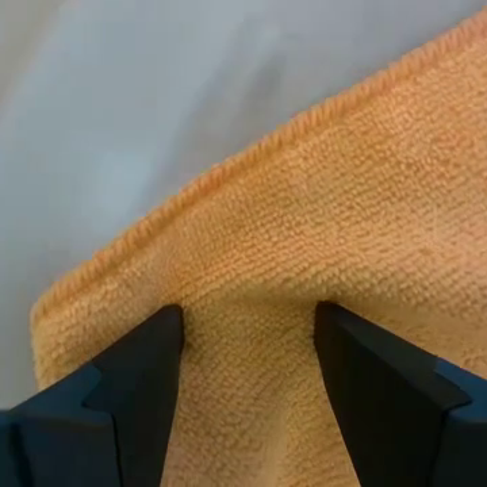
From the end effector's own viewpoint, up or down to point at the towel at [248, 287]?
From the wrist cam's viewpoint, getting the tool on the towel at [248, 287] means going up.
